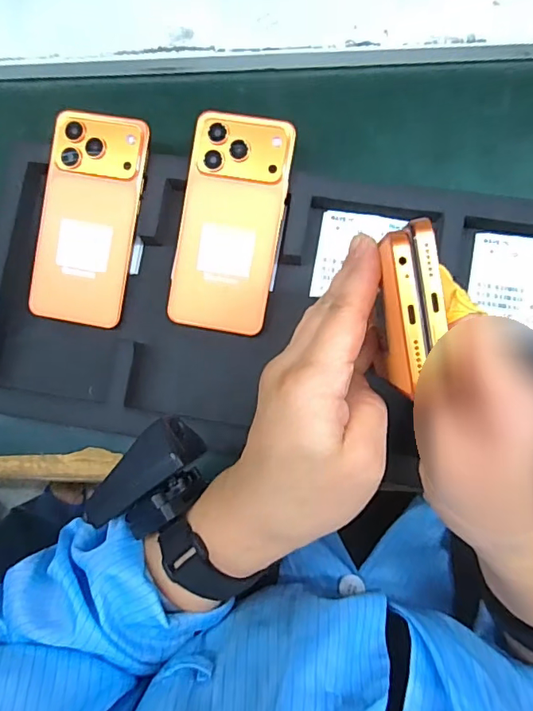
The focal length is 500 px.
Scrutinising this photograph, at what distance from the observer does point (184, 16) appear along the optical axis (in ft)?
1.369

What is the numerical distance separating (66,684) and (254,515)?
0.122 m

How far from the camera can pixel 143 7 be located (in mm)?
422

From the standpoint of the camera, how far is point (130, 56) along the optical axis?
411mm

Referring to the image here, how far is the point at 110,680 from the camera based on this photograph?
9.98 inches

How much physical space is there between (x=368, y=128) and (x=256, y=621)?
0.376 meters

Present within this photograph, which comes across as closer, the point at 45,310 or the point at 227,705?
the point at 227,705

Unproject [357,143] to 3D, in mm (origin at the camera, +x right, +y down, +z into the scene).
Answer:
(77, -181, 414)

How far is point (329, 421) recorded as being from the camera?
0.723 feet

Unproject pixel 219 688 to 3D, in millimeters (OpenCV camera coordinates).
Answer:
(-23, 156, 243)

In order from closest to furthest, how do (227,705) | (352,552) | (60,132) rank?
(227,705), (60,132), (352,552)

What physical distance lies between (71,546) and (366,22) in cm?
44.8

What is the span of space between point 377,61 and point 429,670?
429 mm

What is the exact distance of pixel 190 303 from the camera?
387 millimetres

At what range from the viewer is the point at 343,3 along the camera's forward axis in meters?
0.408

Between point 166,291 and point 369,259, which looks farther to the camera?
point 166,291

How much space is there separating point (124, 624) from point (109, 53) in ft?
1.421

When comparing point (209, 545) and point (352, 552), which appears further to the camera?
point (352, 552)

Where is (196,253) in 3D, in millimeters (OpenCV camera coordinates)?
(-55, -80, 381)

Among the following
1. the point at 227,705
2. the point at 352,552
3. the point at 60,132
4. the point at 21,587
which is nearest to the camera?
the point at 227,705

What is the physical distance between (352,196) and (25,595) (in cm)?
34.3

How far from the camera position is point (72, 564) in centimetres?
27.2

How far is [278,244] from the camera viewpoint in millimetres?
381
